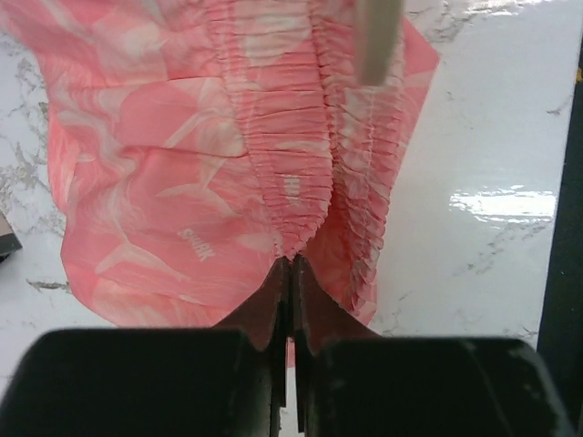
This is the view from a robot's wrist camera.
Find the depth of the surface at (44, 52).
approximately 18 cm
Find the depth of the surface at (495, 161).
approximately 16 cm
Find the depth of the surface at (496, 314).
approximately 18 cm
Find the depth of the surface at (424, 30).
approximately 15 cm
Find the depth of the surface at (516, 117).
approximately 15 cm
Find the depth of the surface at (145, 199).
approximately 19 cm
